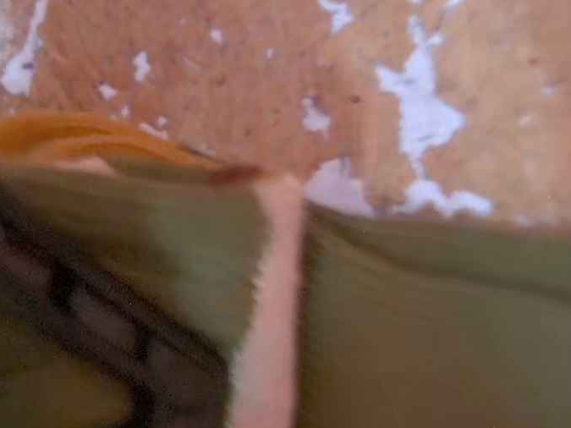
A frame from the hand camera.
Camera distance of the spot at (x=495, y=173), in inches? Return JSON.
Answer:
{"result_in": 4.0}
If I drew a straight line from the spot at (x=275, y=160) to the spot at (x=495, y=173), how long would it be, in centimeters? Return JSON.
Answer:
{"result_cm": 3.6}
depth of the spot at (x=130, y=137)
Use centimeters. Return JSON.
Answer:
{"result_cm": 10.1}
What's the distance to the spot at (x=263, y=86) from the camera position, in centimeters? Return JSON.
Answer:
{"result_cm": 10.3}
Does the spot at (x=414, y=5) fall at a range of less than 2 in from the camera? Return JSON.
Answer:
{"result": false}
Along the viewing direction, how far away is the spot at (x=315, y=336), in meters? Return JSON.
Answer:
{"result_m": 0.096}
